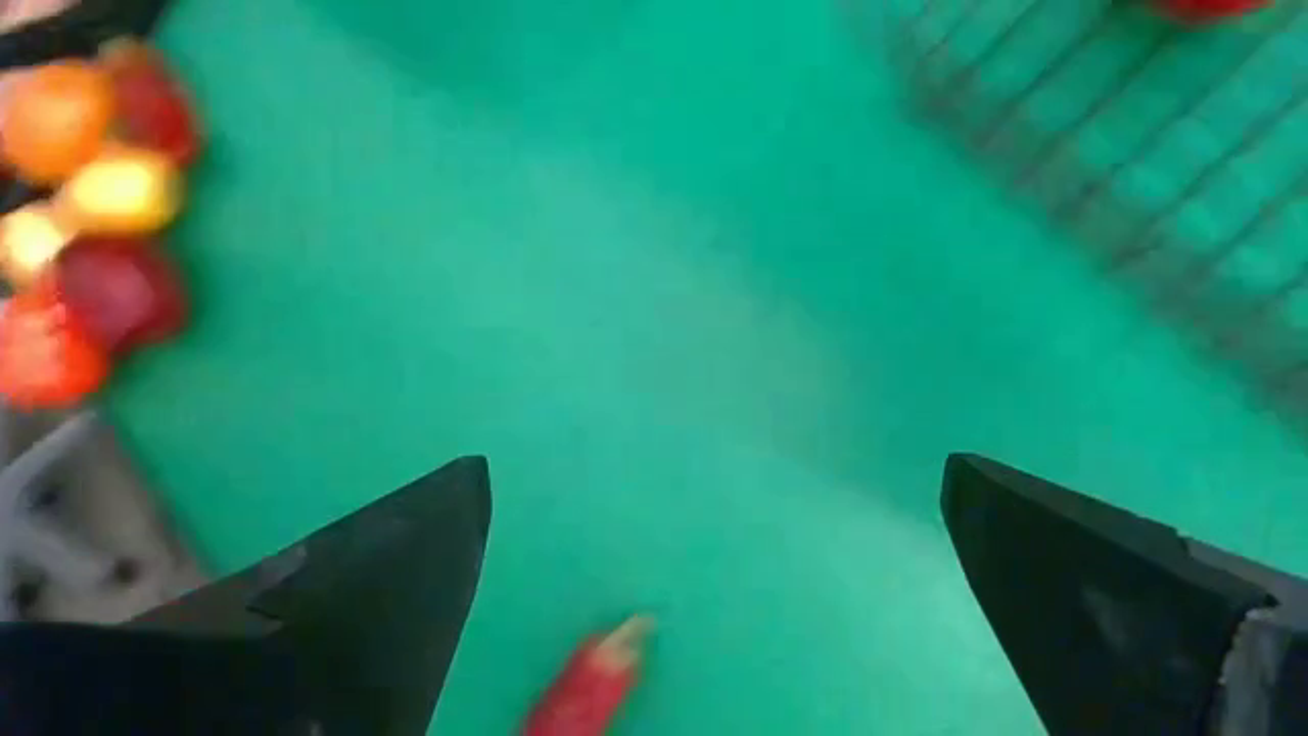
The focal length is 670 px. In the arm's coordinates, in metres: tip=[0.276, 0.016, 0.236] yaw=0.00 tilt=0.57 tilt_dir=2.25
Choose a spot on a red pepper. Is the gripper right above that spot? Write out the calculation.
Red pepper: pixel (583, 698)
Spot straight below the gripper: (868, 439)
Error right in the picture ≈ -0.145 m
Error up in the picture ≈ -0.140 m
Picture right, in the arm's axes = (cos(yaw), sin(yaw)) = (cos(0.00), sin(0.00)) = (1.000, 0.000)
Picture up, in the arm's axes = (-sin(yaw), cos(yaw)) = (0.000, 1.000)
Move = error right × picture right + error up × picture up = -0.145 × (1.000, 0.000) + (-0.140) × (0.000, 1.000) = (-0.145, -0.140) m
Target = tip + move = (0.276, 0.016) + (-0.145, -0.140) = (0.131, -0.124) m
Distance to move = √((-0.145)² + (-0.140)²) = 0.202 m
Lined up (within 0.02 m)? 0.202 ≥ 0.02, so no
